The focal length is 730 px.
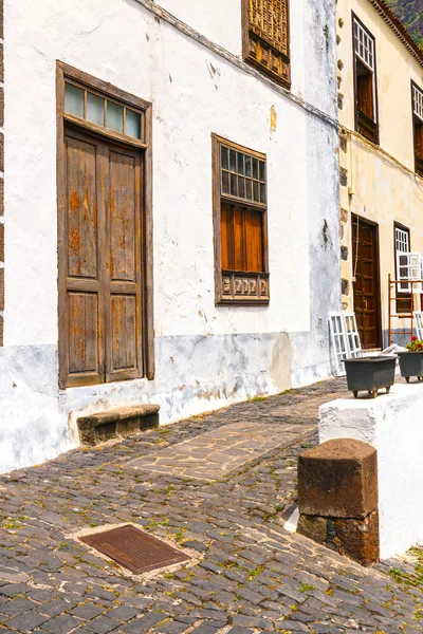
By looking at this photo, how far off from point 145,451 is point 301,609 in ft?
9.10

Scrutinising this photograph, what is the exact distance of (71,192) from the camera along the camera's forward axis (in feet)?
20.8

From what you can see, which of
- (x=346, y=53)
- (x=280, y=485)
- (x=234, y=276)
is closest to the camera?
(x=280, y=485)

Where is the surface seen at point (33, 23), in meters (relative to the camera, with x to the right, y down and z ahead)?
(-1.43, -2.36, 5.84)

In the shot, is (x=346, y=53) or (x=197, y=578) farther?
(x=346, y=53)

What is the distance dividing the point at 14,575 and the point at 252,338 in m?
5.81

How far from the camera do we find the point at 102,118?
21.9ft

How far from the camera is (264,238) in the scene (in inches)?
369

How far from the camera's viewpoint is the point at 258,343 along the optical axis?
29.8 ft

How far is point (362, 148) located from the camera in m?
12.8

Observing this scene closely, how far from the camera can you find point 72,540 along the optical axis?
3.93 metres

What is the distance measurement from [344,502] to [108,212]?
372 centimetres

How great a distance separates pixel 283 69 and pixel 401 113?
20.2ft

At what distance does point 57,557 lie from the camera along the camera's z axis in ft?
12.0

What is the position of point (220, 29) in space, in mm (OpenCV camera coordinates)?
(106, -3397, 8555)

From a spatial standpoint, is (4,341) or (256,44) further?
(256,44)

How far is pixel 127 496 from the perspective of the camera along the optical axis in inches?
190

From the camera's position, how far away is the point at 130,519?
14.3 feet

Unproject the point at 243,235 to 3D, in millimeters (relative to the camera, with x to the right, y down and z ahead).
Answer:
(401, -1020, 9031)

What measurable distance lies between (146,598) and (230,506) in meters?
1.40

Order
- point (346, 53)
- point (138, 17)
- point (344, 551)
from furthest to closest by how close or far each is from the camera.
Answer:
point (346, 53)
point (138, 17)
point (344, 551)

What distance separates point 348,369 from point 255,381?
157 inches

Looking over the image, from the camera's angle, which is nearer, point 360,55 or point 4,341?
point 4,341
